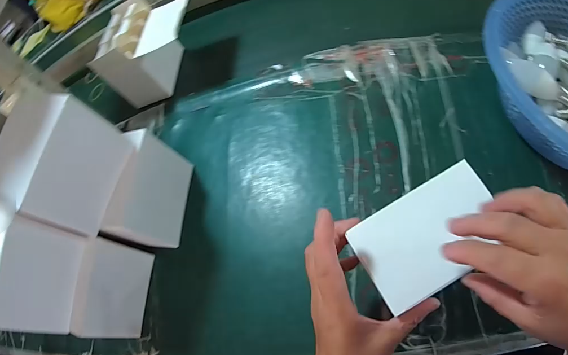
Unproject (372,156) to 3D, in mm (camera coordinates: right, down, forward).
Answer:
(105, -27, 407)

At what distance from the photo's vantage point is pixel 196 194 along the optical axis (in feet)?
1.536

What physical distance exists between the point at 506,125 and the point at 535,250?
0.272 m

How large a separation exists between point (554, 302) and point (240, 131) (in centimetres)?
42.6

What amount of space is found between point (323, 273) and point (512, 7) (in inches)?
16.02

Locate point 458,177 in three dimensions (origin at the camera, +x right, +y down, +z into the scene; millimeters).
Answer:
(138, -3, 252)

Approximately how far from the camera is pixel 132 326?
0.410m

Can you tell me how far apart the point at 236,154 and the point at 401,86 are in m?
0.237

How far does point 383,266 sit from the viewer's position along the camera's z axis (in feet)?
0.805

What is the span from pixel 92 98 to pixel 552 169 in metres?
0.857

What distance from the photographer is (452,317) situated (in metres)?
0.309

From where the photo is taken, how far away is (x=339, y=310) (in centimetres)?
22.6

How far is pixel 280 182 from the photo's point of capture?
0.426m

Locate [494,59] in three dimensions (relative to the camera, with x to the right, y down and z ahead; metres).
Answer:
(0.210, -0.135, 0.300)

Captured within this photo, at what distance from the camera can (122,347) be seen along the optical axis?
1.401 feet

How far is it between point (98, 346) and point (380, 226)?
1.548 feet

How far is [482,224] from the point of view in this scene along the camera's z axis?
0.194m

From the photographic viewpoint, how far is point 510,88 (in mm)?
284
